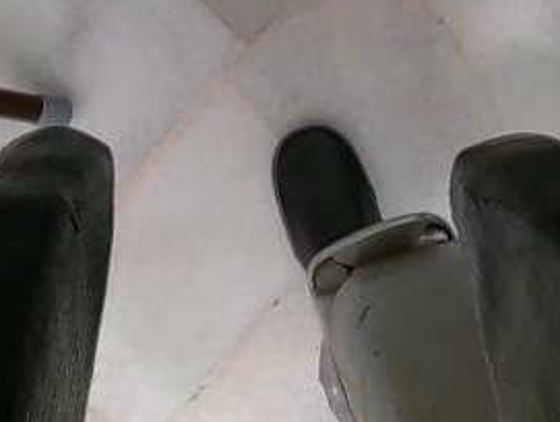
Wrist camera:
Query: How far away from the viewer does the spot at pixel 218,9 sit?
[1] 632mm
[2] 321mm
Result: 1
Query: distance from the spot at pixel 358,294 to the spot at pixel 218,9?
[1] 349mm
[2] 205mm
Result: 1
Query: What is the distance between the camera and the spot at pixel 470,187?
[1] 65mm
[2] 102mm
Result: 2
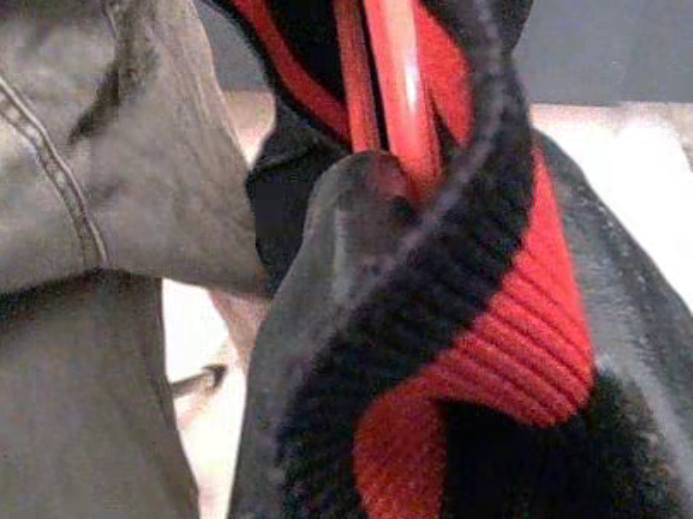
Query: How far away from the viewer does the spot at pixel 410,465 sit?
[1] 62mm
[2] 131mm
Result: 1
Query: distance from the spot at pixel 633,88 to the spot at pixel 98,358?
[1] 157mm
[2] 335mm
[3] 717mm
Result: 3
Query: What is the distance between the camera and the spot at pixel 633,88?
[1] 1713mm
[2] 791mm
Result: 2
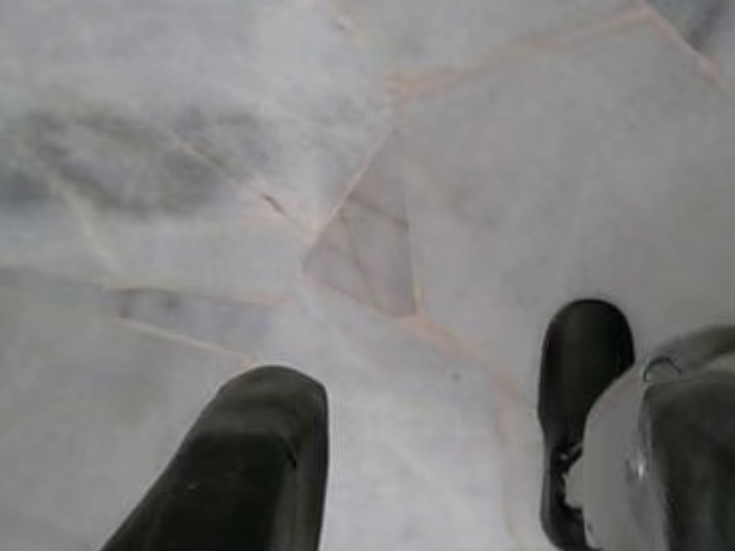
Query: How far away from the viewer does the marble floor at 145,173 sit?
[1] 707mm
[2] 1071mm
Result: 1
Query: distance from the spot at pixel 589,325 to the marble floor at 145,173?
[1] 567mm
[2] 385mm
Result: 2
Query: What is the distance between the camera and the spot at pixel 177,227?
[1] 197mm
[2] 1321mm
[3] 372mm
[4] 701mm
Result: 4
